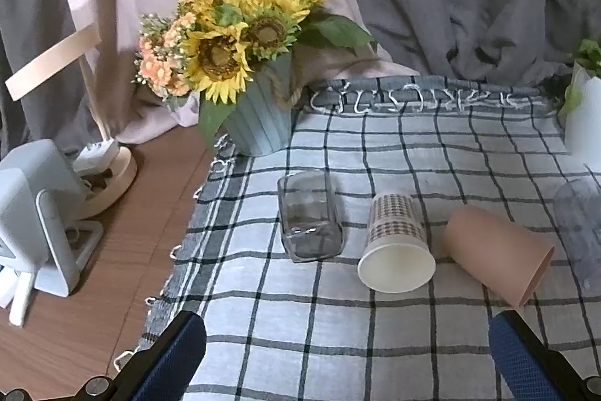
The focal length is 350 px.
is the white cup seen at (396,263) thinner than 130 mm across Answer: Yes.
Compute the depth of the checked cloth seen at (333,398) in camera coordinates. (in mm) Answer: Roughly 277 mm.
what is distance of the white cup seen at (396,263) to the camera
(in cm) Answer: Approximately 32.6 cm.
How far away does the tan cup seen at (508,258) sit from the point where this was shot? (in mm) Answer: Looks like 292 mm.
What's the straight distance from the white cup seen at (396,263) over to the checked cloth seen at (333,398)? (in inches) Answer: About 5.5 in, straight-line.
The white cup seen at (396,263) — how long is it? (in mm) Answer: 101 mm, roughly.
